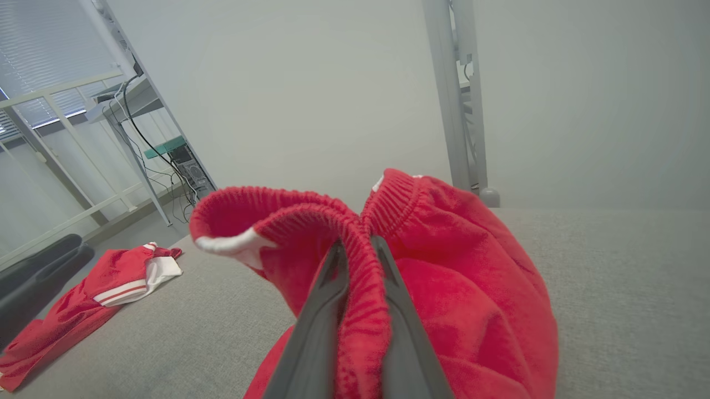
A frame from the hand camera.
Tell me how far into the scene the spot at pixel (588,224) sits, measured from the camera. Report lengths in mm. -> Approximately 245mm.
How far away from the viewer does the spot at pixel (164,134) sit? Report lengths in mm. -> Approximately 2105mm.
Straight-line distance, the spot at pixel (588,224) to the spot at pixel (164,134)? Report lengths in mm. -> Approximately 2609mm.
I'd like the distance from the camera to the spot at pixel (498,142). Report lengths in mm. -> Approximately 517mm.
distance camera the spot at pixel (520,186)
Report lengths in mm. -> Approximately 543mm.
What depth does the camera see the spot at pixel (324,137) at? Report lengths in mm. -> Approximately 711mm.
